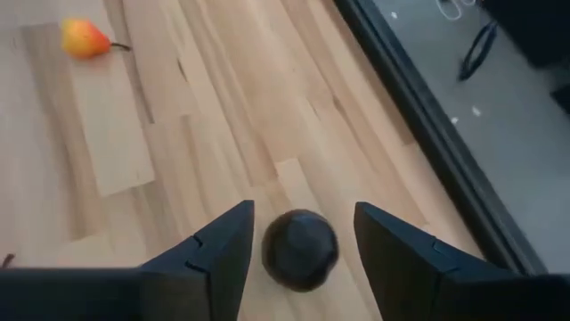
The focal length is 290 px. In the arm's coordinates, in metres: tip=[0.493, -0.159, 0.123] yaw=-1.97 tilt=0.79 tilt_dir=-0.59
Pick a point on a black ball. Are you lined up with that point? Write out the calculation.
Black ball: pixel (300, 250)
Where the gripper would land, going straight down: (270, 245)
Offset right in the picture ~ 0.019 m
Offset up in the picture ~ -0.004 m
Picture right, in the arm's axes = (cos(yaw), sin(yaw)) = (cos(-1.97), sin(-1.97)) = (-0.389, -0.921)
Picture up, in the arm's axes = (-sin(yaw), cos(yaw)) = (0.921, -0.389)
Move = offset right * picture right + offset up * picture up = 0.019 * (-0.389, -0.921) + (-0.004) * (0.921, -0.389) = (-0.011, -0.016) m
New position = tip + move = (0.493, -0.159) + (-0.011, -0.016) = (0.482, -0.175) m
Length of the move = sqrt((-0.011)**2 + (-0.016)**2) = 0.019 m
Lined up (within 0.02 m)? 0.019 < 0.02, so yes
